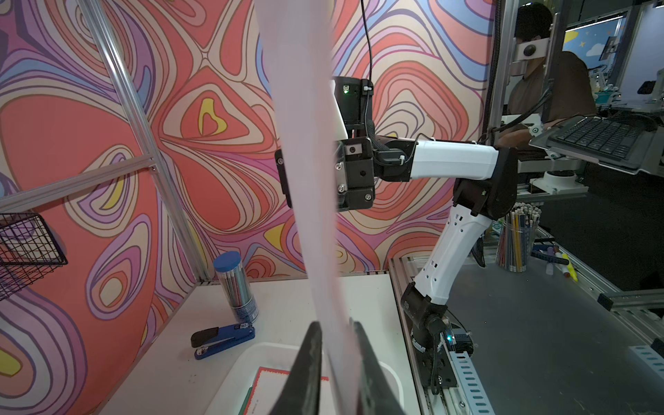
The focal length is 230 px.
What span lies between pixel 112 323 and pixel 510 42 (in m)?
1.210

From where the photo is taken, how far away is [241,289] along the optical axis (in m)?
0.640

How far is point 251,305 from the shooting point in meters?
0.675

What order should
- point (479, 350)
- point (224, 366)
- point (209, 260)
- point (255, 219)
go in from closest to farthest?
point (479, 350) → point (224, 366) → point (255, 219) → point (209, 260)

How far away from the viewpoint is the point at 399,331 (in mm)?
596

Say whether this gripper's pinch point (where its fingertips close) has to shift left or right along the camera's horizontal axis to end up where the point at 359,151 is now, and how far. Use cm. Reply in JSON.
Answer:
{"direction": "right", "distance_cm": 2.8}

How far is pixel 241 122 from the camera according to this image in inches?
27.32

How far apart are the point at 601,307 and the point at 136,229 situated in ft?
4.195

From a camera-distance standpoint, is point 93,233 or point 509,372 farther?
point 93,233

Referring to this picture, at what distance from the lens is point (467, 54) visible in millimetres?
597

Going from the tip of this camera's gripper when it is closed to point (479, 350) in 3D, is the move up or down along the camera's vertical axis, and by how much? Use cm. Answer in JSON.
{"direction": "down", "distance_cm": 25.9}

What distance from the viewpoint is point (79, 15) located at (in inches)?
22.95

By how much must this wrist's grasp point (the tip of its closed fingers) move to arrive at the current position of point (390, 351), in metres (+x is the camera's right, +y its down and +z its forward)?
(0.137, 0.279, 0.456)

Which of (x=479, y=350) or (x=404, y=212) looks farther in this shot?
(x=404, y=212)

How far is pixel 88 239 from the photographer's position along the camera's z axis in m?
0.580

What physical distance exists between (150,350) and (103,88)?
0.687 metres

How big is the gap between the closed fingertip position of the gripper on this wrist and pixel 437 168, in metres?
0.350

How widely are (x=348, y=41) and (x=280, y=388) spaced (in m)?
0.796

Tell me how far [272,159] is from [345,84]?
0.490 m

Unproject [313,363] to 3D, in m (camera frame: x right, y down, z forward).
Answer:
(-0.006, 0.045, 0.070)

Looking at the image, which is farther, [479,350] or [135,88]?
[135,88]

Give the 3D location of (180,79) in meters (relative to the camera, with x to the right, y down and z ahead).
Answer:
(-0.437, -0.332, 0.660)

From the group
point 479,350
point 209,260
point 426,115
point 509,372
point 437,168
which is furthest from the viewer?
point 209,260

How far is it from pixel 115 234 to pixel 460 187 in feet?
2.900

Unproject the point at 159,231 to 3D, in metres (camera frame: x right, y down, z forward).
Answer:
(-0.585, 0.087, 0.781)

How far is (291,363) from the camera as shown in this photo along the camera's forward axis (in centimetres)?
53.6

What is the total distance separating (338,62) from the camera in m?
0.621
